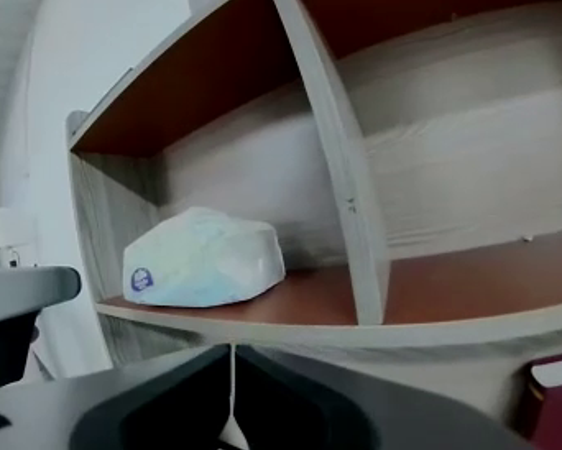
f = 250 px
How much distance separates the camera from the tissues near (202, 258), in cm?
17.6
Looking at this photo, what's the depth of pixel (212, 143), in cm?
30.7
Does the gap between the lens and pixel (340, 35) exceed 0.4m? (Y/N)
N.
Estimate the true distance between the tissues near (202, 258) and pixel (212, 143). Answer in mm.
189
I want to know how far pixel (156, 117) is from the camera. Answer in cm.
25.0
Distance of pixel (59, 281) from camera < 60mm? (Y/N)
N.
